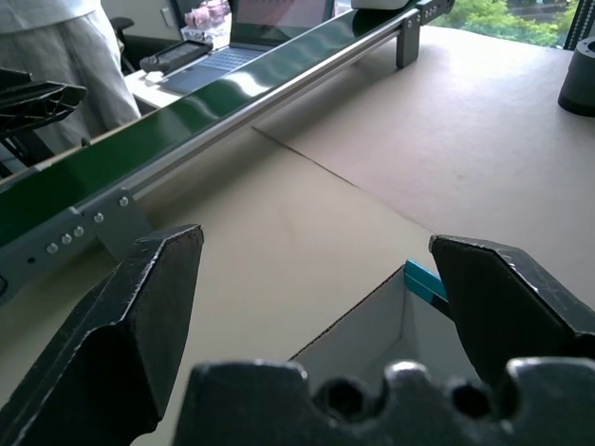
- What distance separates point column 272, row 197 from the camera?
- Point column 272, row 197 sits 14.1 in from the camera.
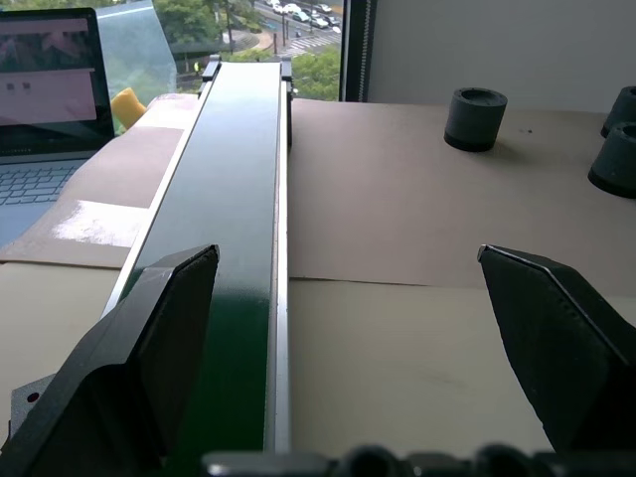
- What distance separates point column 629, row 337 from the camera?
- Point column 629, row 337 sits 2.5 in from the camera.
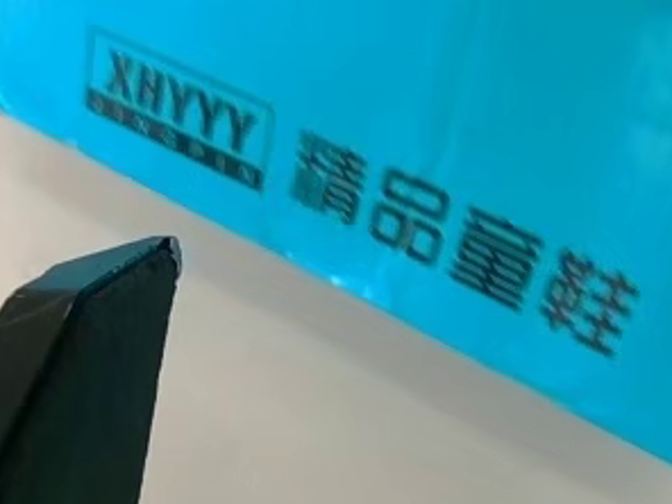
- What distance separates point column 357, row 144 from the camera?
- Point column 357, row 144 sits 7.5 in from the camera.
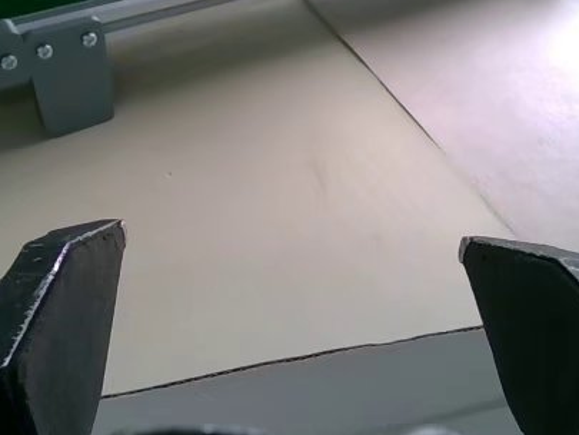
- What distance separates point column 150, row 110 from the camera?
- Point column 150, row 110 sits 12.5 in from the camera.
